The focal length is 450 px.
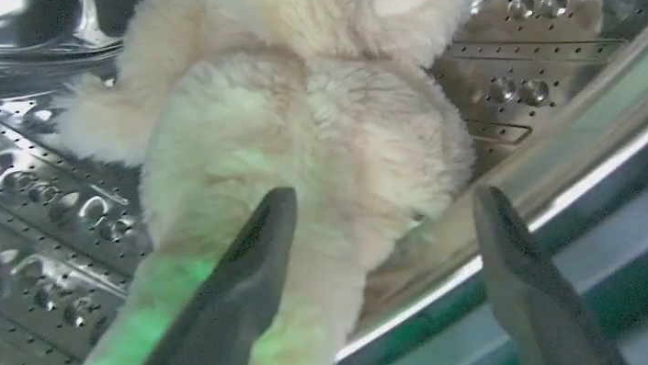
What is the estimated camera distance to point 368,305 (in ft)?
0.424

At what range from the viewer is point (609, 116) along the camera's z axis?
0.110 metres

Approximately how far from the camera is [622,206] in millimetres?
101

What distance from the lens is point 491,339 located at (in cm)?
11.3

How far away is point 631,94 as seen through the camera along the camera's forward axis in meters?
0.107

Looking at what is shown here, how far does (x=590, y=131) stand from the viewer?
11.5 cm

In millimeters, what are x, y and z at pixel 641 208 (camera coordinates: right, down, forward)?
(75, 6, 98)

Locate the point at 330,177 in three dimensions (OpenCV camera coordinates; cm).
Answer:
(0.2, -0.1, 12.9)

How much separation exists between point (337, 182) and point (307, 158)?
0.011 metres

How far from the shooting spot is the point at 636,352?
94 millimetres

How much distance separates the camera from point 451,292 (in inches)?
4.72

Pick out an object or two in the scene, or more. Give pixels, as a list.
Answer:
- fluffy cream plush toy (303, 66)
